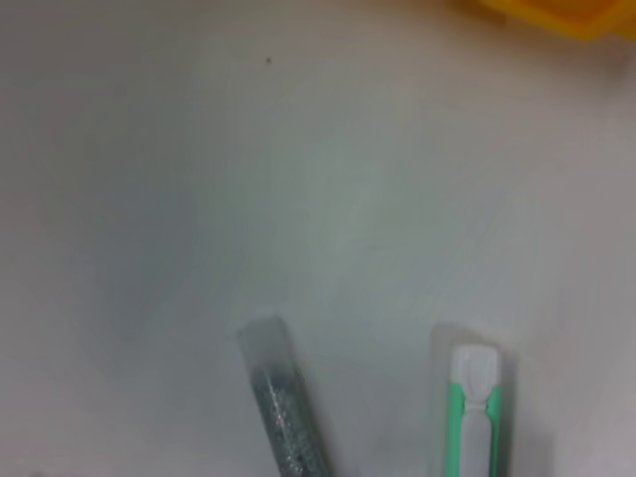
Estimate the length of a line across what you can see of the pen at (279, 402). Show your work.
Physical span ≈ 1.6 cm
Endpoints: (258, 410), (307, 394)
Apparent span = sqrt((307 - 258)^2 + (410 - 394)^2) = 52 px
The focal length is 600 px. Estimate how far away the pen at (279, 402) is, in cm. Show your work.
Distance = focal length * physical span / apparent span = 600 * 1.6 / 52 = 18.5 cm
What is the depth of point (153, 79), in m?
0.20
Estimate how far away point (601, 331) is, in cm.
19.2
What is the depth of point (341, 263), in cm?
19.6
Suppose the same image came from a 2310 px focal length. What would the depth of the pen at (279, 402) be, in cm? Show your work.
Distance = focal length * physical span / apparent span = 2310 * 1.6 / 52 = 71.1 cm
